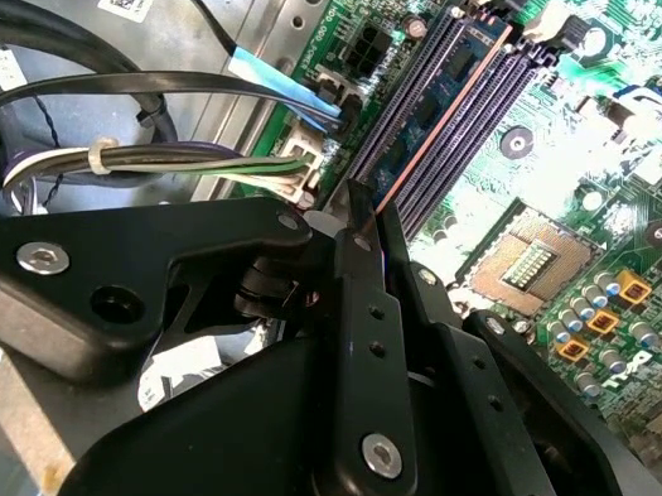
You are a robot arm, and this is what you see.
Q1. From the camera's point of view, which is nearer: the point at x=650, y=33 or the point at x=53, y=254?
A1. the point at x=53, y=254

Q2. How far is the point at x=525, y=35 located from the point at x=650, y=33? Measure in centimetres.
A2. ~4.8 cm

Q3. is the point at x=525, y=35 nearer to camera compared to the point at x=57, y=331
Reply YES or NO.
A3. NO

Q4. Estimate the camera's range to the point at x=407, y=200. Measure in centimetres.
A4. ~17.9 cm

